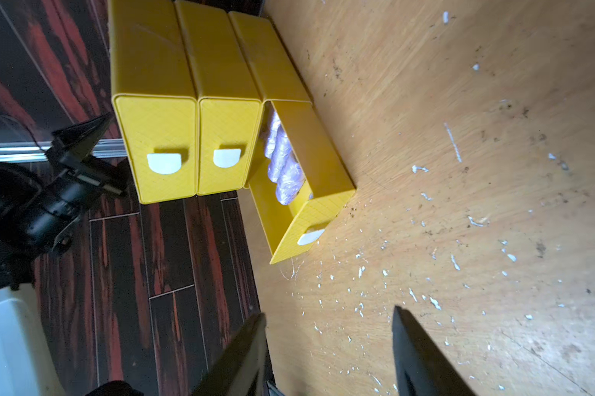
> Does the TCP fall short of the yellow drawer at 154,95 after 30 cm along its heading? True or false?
false
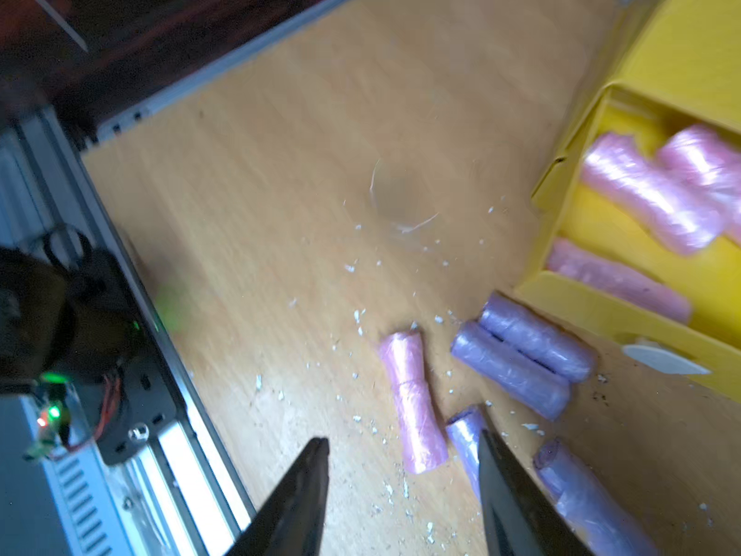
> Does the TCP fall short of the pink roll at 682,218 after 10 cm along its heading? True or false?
true
